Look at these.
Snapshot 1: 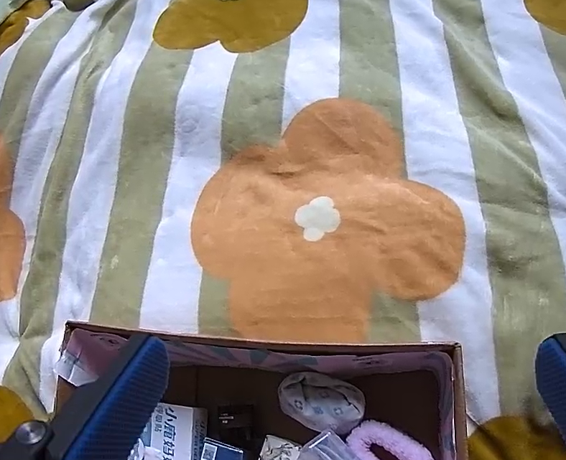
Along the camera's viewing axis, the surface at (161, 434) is 35.3 centimeters out.
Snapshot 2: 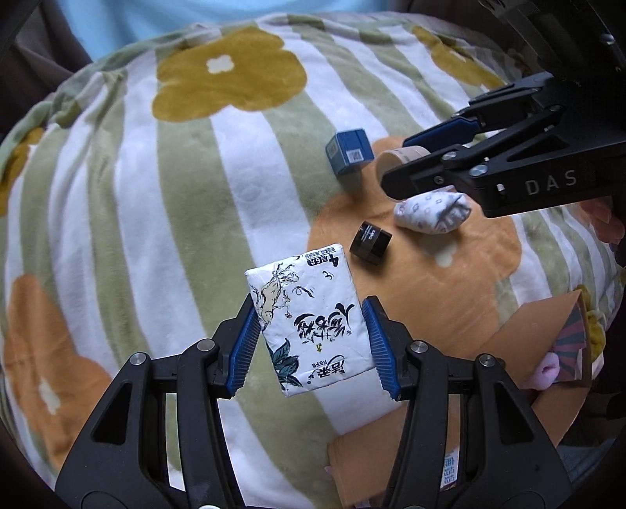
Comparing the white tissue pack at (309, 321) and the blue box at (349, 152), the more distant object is the blue box.
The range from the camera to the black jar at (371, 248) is 22.1 centimeters.
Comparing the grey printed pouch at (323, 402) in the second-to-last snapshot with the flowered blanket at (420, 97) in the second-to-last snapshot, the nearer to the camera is the grey printed pouch.
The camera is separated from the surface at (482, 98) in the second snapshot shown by 11.6 centimeters.
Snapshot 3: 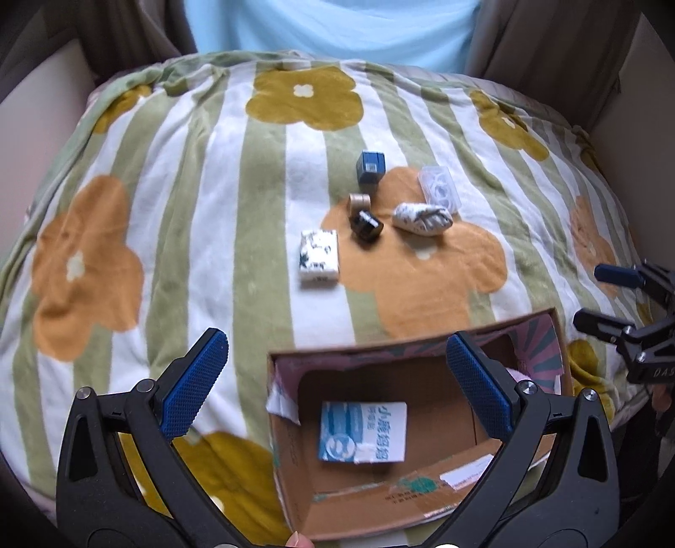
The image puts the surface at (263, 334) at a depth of 28.0 centimeters.
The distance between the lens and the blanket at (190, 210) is 33.1 centimeters.
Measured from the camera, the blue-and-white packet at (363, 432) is 21.5 centimeters away.
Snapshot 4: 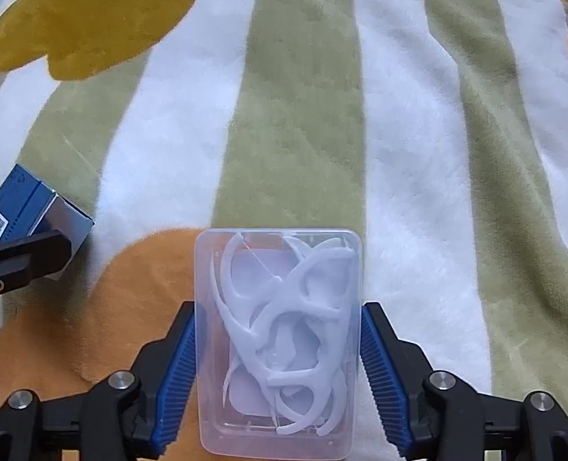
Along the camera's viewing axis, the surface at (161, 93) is 19.1 centimeters out.
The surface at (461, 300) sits 15.9 centimeters from the camera.
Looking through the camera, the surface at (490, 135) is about 18.2 centimeters away.
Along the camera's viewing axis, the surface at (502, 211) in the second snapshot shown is 6.7 centimeters out.
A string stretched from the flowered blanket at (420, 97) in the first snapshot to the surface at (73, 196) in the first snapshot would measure 44.6 centimeters.
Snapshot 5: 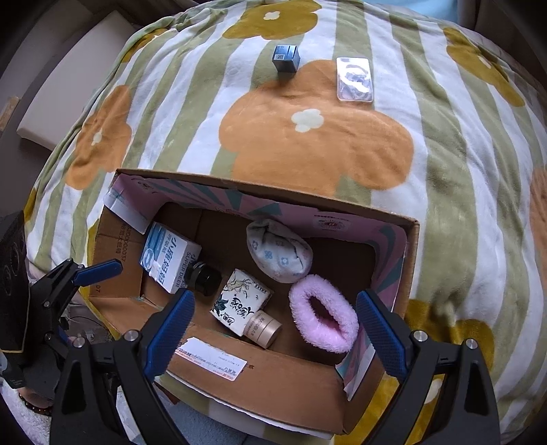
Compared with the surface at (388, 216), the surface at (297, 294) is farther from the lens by 5.1 centimeters.
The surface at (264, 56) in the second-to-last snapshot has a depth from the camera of 19.8 centimeters.
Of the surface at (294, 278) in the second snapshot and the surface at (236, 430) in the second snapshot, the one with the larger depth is the surface at (236, 430) in the second snapshot.
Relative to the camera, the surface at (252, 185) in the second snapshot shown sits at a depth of 24.4 centimeters.
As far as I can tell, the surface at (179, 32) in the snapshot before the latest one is 20.6 centimeters from the camera.
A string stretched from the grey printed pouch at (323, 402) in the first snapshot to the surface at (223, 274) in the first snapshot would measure 17.1 centimeters.
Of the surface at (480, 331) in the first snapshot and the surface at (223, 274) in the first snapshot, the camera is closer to the surface at (480, 331) in the first snapshot.
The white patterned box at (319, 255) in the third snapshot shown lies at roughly 31.6 centimeters from the camera.
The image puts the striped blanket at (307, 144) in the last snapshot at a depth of 24.0 centimeters.
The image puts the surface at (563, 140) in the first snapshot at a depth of 39.1 centimeters.
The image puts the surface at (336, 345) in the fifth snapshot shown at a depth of 15.9 centimeters.
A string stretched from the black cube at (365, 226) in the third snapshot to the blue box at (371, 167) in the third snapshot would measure 9.5 centimeters.
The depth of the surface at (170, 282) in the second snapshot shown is 20.3 centimeters.
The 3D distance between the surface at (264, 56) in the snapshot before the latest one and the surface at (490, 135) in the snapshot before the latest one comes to 14.5 centimeters.
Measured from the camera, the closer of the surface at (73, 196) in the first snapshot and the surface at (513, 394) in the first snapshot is the surface at (513, 394) in the first snapshot.
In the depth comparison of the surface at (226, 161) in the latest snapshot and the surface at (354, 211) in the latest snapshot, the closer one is the surface at (354, 211) in the latest snapshot.
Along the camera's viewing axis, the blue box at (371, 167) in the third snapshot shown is 36.5 centimeters out.
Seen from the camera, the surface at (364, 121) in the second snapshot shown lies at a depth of 28.3 centimeters.
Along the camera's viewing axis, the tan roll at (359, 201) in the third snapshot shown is 36.1 centimeters out.
